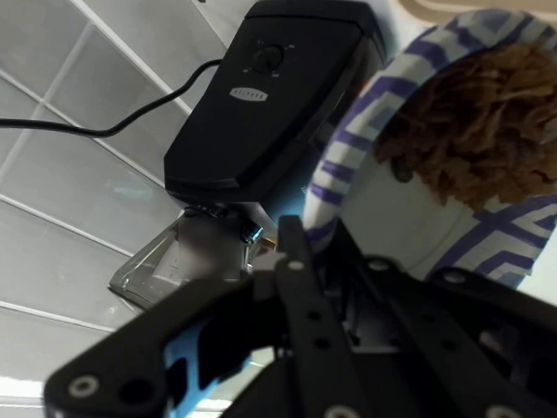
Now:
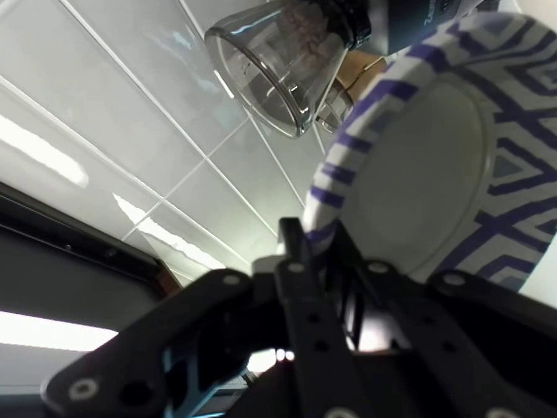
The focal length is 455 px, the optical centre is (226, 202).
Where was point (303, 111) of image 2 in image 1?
hidden
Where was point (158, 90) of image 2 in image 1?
[98, 317]
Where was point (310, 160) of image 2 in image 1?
hidden
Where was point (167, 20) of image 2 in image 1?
[82, 258]
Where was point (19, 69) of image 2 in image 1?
out of view
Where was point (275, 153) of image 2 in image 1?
hidden
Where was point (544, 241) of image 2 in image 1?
moved
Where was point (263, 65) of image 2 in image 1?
hidden
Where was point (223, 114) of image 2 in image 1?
hidden
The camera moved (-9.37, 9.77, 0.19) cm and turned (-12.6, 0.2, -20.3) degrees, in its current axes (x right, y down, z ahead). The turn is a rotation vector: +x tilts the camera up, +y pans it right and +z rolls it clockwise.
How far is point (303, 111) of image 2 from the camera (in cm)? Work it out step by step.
In image 1: hidden, so can't triangulate
Depth by eye ≈ 39.2 cm
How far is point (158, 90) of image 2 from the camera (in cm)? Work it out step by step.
In image 1: (98, 317)
Lens distortion: small
Without the rotation = (98, 317) rotated by (12.6, -0.2, 20.3) degrees = (85, 166)
Disparity in y = 166 - 90 = 76 px
Pixels from centre = 166 - 202 = -36 px
Depth = (focal length · move down - pixels from centre · move ahead) / disparity = (455 · 9.77 - (-36) · 0.19) / 76 = (4445.35 - (-6.84)) / 76 = 4452.19 / 76 = 58.6 cm
